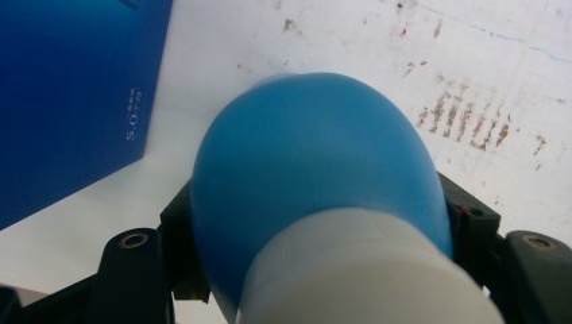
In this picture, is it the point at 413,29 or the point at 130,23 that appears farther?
the point at 413,29

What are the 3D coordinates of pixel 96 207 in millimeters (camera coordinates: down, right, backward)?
(33, -138, -213)

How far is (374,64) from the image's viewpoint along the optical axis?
201 mm

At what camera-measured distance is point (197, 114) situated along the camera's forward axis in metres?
0.203

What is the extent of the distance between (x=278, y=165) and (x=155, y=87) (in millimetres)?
152

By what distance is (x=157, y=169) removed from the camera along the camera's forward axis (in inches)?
8.27

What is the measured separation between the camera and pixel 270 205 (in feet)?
0.248

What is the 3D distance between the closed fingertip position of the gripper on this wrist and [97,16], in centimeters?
10.7

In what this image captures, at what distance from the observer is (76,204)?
212 millimetres

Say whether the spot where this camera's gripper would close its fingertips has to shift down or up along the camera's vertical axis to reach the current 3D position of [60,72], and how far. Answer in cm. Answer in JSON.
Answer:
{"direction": "up", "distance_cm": 3.9}

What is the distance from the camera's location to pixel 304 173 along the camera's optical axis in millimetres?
76

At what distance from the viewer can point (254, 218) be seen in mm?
76

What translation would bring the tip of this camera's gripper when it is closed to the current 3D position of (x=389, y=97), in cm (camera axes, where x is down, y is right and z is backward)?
(-5.2, 6.4, -9.5)

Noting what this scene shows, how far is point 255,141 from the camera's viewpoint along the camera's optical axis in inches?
3.22

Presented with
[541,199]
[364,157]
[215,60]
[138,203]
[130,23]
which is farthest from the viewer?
[541,199]

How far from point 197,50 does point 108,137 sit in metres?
0.081

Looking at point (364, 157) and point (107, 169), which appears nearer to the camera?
point (364, 157)

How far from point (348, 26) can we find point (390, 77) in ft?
0.149

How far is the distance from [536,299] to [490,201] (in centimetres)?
20.7

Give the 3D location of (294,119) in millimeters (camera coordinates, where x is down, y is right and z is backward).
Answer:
(-12, 3, -82)

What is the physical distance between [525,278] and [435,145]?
0.168 metres

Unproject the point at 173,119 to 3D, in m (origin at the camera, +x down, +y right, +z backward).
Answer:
(-0.029, -0.077, -0.202)

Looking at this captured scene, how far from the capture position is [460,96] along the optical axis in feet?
0.690

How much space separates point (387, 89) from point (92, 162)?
18.6cm

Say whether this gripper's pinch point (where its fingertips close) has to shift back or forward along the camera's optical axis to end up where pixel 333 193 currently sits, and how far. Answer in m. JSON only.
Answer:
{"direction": "back", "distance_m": 0.038}

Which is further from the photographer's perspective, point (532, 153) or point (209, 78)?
point (532, 153)

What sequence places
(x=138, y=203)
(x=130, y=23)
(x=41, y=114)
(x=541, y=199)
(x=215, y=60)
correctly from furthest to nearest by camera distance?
(x=541, y=199) > (x=138, y=203) > (x=215, y=60) > (x=130, y=23) > (x=41, y=114)
